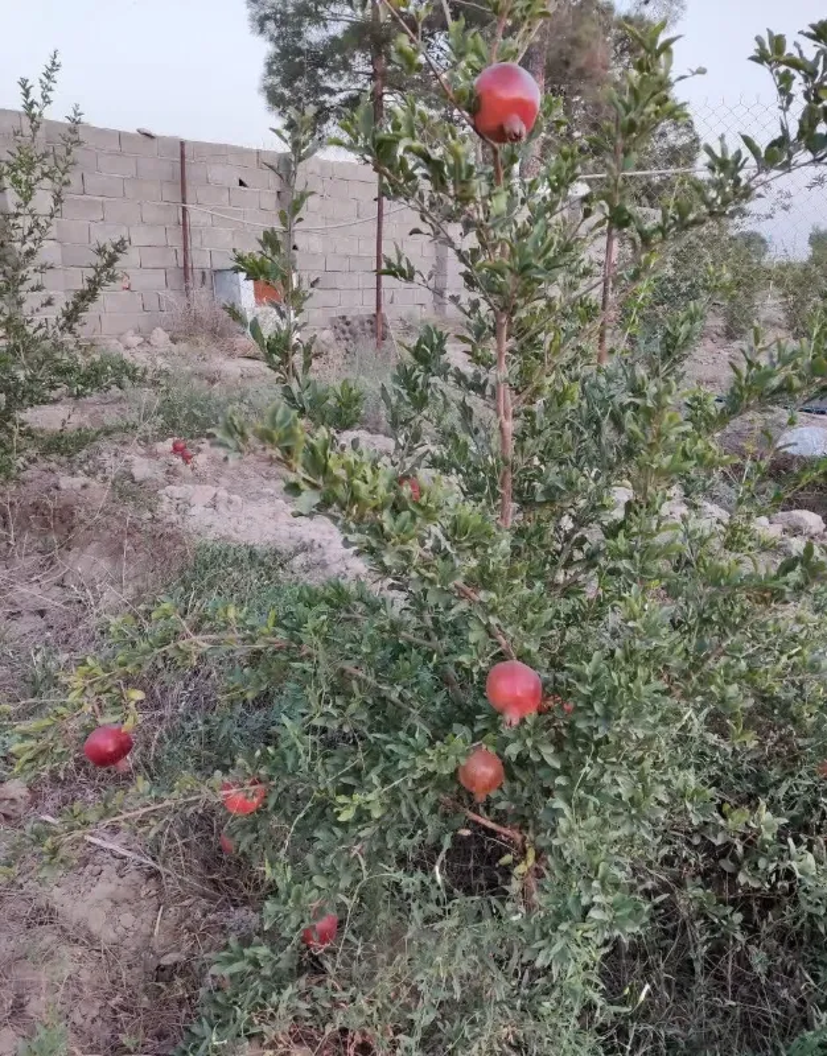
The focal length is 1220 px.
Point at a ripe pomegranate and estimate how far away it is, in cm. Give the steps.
Location: (506, 103)
Endpoints: (503, 141), (509, 62)
Size in the image = √((509 − 503)² + (141 − 62)²) = 79 px
Real size ≈ 10.0 cm
Depth = focal length × real size / size in the image = 1220 × 10.0 / 79 = 154.4 cm
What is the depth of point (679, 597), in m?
1.825
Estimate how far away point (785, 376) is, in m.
1.678
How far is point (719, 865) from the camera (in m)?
1.946
